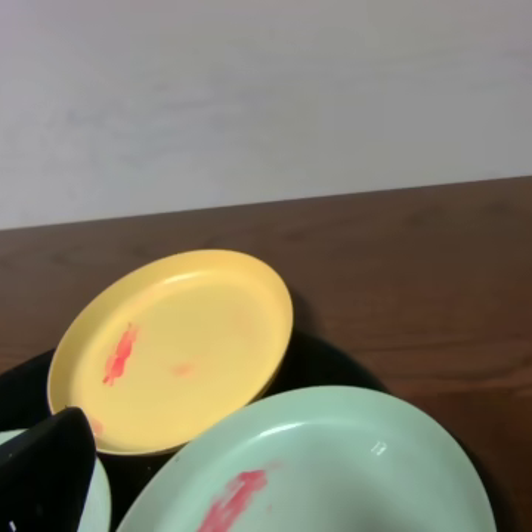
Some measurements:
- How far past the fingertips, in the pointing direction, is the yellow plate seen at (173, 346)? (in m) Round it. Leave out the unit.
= 0.23
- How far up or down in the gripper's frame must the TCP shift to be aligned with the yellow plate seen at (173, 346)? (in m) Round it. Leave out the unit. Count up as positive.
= -0.14
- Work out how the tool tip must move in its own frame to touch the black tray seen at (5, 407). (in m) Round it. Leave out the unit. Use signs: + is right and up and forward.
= [-0.24, -0.18, 0.21]
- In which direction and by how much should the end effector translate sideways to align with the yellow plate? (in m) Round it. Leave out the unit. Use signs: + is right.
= -0.11
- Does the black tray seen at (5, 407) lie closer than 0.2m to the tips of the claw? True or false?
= false
